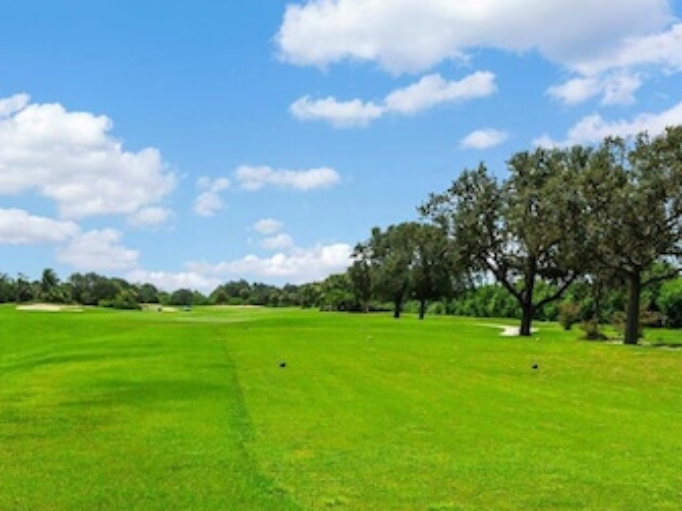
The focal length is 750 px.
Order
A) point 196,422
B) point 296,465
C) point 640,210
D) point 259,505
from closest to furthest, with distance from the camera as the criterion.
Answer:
point 259,505 → point 296,465 → point 196,422 → point 640,210

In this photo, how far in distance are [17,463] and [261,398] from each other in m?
8.15

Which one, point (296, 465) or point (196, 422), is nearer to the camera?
point (296, 465)

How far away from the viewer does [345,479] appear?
403 inches

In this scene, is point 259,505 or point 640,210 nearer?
point 259,505

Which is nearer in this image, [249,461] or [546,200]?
[249,461]

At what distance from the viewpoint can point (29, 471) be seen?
33.2 feet

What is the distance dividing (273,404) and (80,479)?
7873 millimetres

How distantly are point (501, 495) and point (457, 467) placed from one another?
1597 millimetres

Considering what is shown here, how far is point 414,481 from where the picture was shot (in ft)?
33.5

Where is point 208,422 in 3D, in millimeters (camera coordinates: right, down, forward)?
(-2613, 3294, 14371)

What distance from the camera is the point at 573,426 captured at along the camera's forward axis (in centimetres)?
1544

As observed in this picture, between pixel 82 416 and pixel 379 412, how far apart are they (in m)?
6.35

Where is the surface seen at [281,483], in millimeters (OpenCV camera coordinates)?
(-797, 3044, 9792)

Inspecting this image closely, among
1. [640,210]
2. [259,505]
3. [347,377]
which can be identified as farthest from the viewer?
[640,210]

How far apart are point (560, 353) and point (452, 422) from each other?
21.6m

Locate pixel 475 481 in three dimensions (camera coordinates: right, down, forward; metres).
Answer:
(1.81, 3.10, 10.29)

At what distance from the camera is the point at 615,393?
2163cm

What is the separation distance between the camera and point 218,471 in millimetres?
10282

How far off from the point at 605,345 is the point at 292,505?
36.2m

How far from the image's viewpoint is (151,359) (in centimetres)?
2720

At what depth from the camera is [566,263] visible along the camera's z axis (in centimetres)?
5397

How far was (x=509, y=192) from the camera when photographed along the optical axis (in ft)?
186
